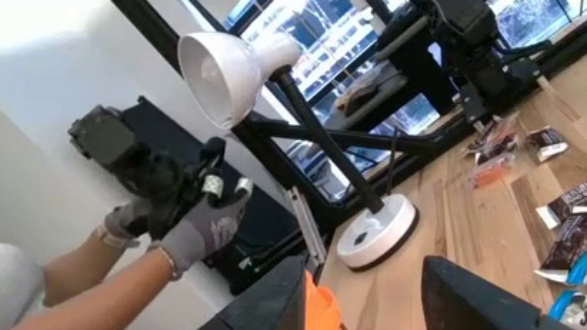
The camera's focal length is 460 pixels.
> Need depth of pixel x=510, y=86 from the camera. (in cm) Format: JSON
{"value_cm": 67.7}
> Distance of pixel x=437, y=316 from the lens in cm? Format: JSON
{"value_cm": 9.2}
> Is pixel x=453, y=140 or is pixel x=510, y=272 the farther one from the camera? Format: JSON
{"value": "pixel x=453, y=140"}
> Say the depth of pixel x=527, y=96. (in cm) Format: JSON
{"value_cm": 67.4}
